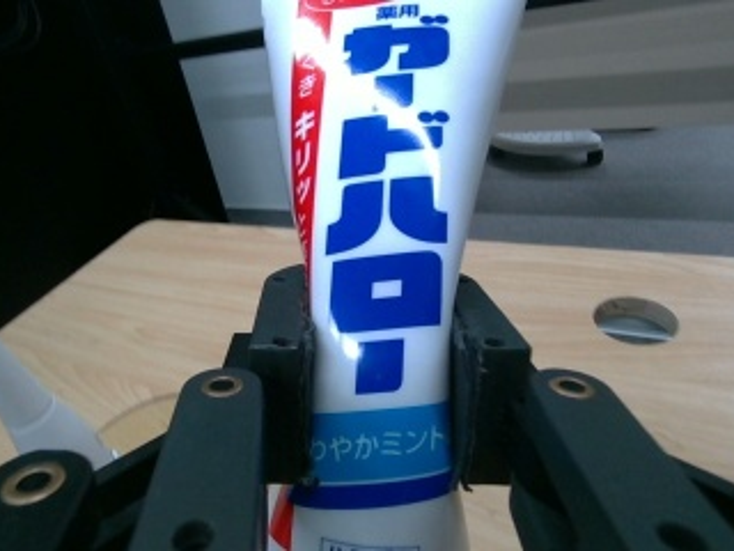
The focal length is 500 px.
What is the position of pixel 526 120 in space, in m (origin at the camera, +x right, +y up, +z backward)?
(0.414, 0.406, -1.347)

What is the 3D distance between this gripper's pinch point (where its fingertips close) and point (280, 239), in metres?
0.43

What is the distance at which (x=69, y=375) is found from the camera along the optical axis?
15.56 inches

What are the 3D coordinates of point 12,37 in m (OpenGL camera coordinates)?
(-0.873, 0.587, -1.145)

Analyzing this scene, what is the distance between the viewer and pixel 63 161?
128.8 cm

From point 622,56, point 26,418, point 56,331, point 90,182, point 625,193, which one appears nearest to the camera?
point 26,418

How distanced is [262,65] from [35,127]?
0.63 metres

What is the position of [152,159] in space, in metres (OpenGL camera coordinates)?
(-0.624, 0.337, -1.396)

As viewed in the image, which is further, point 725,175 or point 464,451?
point 725,175

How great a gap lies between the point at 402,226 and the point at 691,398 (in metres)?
0.29

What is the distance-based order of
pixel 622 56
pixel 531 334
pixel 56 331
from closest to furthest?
pixel 531 334
pixel 56 331
pixel 622 56

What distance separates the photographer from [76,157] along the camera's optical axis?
1.32m

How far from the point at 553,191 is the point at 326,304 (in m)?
1.77

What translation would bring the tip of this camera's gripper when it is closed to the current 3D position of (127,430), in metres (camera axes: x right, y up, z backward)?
(-0.107, -0.062, -0.104)

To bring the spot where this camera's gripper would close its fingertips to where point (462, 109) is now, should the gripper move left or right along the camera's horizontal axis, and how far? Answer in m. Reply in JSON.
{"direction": "right", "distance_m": 0.018}

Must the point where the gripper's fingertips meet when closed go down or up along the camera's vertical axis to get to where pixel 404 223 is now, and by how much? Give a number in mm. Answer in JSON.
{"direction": "up", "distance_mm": 18}

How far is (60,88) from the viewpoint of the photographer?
49.37 inches

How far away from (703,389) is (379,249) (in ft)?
0.98

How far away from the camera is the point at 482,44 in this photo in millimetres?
89

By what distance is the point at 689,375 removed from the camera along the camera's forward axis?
31.4cm

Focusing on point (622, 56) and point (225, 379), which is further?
point (622, 56)

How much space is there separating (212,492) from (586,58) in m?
1.38

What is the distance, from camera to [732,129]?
1880 mm

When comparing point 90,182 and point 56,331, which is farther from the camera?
point 90,182

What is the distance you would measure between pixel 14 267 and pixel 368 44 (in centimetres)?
146.8

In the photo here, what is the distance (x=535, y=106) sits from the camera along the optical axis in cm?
131.7

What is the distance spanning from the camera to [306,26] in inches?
3.54
